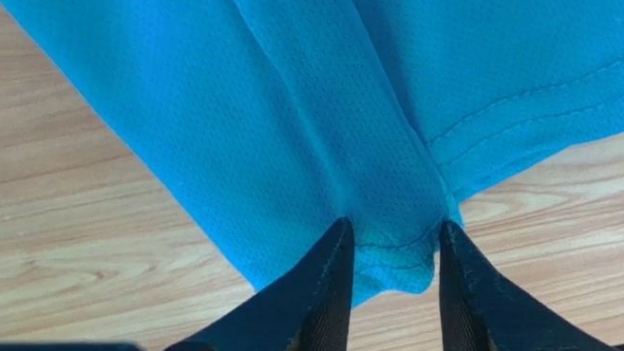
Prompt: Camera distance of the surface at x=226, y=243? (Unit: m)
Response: 0.16

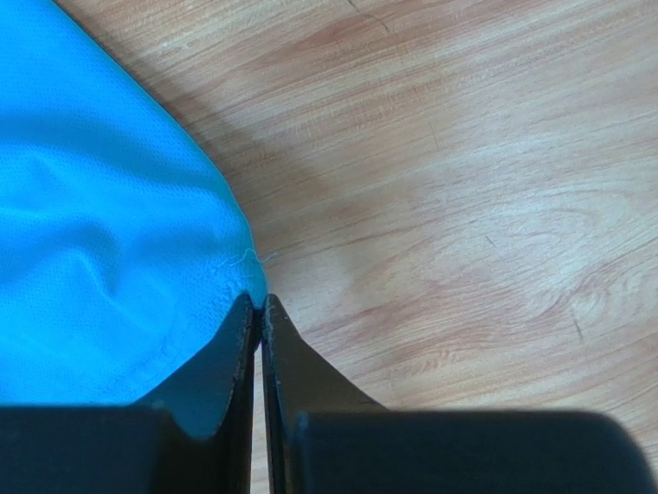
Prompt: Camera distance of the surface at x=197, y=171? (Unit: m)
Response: 0.19

